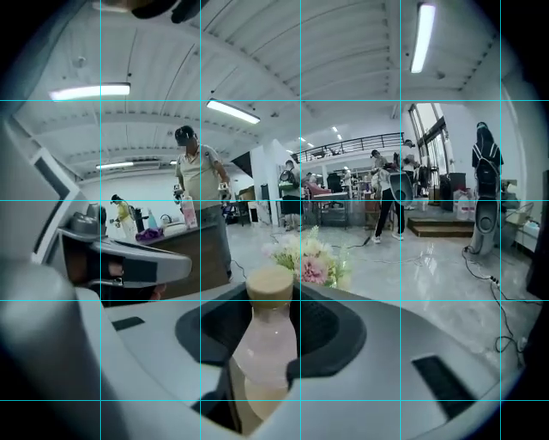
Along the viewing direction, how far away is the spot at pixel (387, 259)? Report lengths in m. 1.22 m
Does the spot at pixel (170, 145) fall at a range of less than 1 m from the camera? no
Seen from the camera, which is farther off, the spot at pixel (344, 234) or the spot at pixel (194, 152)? the spot at pixel (344, 234)
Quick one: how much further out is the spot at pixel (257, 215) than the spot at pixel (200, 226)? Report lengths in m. 3.03 m
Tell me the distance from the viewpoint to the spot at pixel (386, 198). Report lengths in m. 1.48 m
